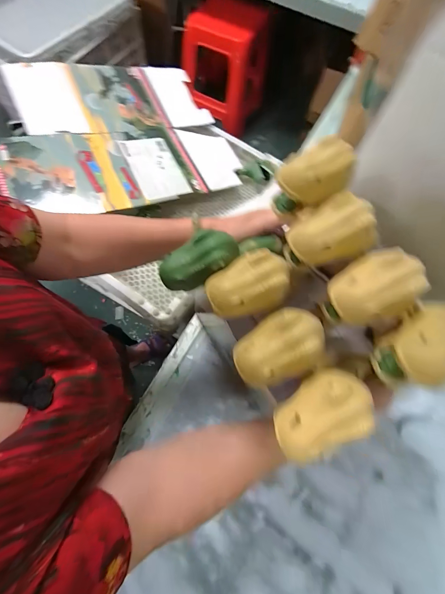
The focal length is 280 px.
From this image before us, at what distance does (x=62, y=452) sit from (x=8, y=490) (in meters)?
0.035

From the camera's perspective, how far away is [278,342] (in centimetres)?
20.8

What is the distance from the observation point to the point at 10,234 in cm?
22.3

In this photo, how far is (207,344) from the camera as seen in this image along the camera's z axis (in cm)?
54.9

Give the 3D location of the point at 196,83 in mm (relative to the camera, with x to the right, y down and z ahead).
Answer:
(-173, -1315, 1617)

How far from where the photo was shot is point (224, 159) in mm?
715

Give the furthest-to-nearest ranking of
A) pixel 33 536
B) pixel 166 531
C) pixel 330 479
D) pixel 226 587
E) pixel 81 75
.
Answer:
1. pixel 81 75
2. pixel 330 479
3. pixel 226 587
4. pixel 166 531
5. pixel 33 536

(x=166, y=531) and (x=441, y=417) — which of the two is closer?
(x=166, y=531)

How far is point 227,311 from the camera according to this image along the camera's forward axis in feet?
0.716

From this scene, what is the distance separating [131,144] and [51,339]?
58.0 centimetres

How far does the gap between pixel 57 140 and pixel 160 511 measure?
67.6cm

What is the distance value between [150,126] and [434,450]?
89.8cm

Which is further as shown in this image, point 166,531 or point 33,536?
point 166,531

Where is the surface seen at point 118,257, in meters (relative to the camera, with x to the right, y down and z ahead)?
(-0.124, -0.049, 0.317)

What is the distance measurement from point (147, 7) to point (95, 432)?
1967 mm

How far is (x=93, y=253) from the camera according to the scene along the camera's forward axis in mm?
304

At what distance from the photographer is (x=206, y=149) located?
717 millimetres

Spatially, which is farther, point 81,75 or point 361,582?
point 81,75

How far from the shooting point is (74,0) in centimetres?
121.1

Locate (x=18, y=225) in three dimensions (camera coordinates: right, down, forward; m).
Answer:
(-0.182, -0.065, 0.231)

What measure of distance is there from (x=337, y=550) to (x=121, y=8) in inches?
73.19

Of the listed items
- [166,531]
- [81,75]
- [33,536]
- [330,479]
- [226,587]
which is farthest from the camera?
[81,75]

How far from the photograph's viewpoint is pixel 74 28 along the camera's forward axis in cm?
108.4
